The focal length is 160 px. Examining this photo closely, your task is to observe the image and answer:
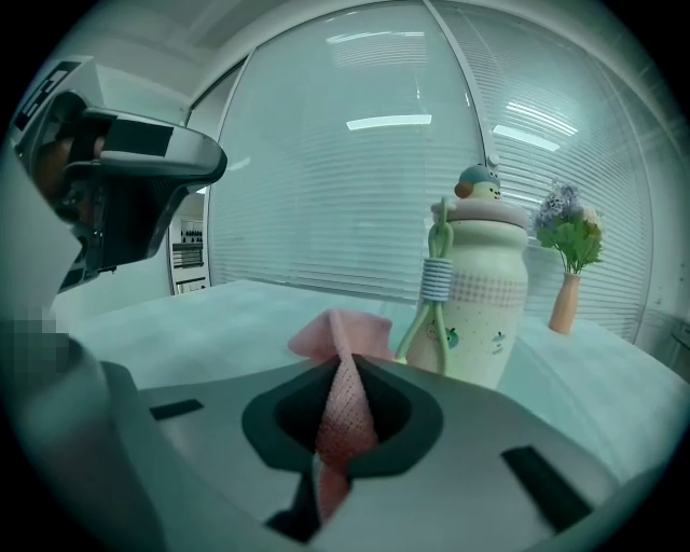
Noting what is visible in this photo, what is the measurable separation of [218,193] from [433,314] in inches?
36.04

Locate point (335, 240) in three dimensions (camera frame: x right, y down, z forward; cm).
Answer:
(-3.4, -10.0, 44.6)

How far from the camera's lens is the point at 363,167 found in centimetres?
38.6

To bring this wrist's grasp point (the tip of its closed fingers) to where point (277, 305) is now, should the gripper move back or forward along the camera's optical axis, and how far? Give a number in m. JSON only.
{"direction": "forward", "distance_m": 0.230}

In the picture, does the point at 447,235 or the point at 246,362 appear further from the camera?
the point at 246,362

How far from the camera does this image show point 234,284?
48.1 centimetres

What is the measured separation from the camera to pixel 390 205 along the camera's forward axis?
0.383 metres

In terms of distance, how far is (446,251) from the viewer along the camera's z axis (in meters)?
0.079

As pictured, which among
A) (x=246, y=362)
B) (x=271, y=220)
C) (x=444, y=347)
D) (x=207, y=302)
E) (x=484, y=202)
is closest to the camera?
(x=484, y=202)

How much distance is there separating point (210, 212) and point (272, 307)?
69.6 cm

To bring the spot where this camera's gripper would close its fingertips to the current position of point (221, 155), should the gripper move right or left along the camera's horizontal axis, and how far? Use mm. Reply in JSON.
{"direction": "left", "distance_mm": 75}

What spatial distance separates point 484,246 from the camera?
7.0 cm

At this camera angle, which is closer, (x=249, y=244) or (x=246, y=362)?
(x=246, y=362)

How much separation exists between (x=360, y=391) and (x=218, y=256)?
2.748ft

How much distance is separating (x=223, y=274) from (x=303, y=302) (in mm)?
544

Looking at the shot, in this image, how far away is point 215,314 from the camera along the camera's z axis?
26.0 centimetres

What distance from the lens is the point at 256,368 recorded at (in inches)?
6.05

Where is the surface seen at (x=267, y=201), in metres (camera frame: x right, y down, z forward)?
(-0.277, -0.262, 0.498)

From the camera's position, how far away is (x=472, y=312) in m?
0.088

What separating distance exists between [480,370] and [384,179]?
1.411ft

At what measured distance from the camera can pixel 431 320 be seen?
0.099 metres

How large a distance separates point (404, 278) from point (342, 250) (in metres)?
0.184

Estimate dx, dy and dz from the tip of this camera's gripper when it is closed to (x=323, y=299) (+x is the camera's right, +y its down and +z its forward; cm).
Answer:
(-5.3, 0.3, 28.8)

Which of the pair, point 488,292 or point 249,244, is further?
point 249,244

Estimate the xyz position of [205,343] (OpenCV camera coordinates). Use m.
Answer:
(-0.200, 0.093, 0.174)

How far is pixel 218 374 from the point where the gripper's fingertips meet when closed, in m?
0.145

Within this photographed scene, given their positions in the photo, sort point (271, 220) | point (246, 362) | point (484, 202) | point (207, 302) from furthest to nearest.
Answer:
point (271, 220) > point (207, 302) > point (246, 362) > point (484, 202)
